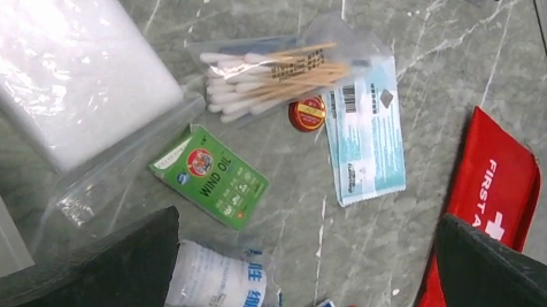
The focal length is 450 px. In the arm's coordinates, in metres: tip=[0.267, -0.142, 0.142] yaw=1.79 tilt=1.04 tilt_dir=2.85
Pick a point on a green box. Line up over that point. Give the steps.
Green box: at (199, 167)
Going straight down, the gripper lands at: (165, 192)
Error right in the image ~ 0.011 m
Error up in the image ~ 0.014 m
Image right, in the arm's axes = (cos(yaw), sin(yaw)) = (cos(1.79), sin(1.79)) = (-0.217, 0.976)
Image up, in the arm's axes = (-sin(yaw), cos(yaw)) = (-0.976, -0.217)
Move = error right * image right + error up * image up = 0.011 * (-0.217, 0.976) + 0.014 * (-0.976, -0.217) = (-0.016, 0.008) m
New position = tip + move = (0.267, -0.142) + (-0.016, 0.008) = (0.251, -0.134) m
Distance to move = sqrt((-0.016)**2 + 0.008**2) = 0.018 m
Already lined up (within 0.02 m)? 0.018 < 0.02, so yes
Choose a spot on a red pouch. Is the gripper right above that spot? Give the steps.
Red pouch: at (494, 193)
Going straight down, the gripper lands at: (165, 192)
Error right in the image ~ 0.297 m
Error up in the image ~ -0.014 m
Image right, in the arm's axes = (cos(yaw), sin(yaw)) = (cos(1.79), sin(1.79)) = (-0.217, 0.976)
Image up, in the arm's axes = (-sin(yaw), cos(yaw)) = (-0.976, -0.217)
Move = error right * image right + error up * image up = 0.297 * (-0.217, 0.976) + (-0.014) * (-0.976, -0.217) = (-0.051, 0.293) m
New position = tip + move = (0.267, -0.142) + (-0.051, 0.293) = (0.216, 0.151) m
Distance to move = sqrt((-0.051)**2 + 0.293**2) = 0.297 m
Lined up (within 0.02 m)? 0.297 >= 0.02, so no
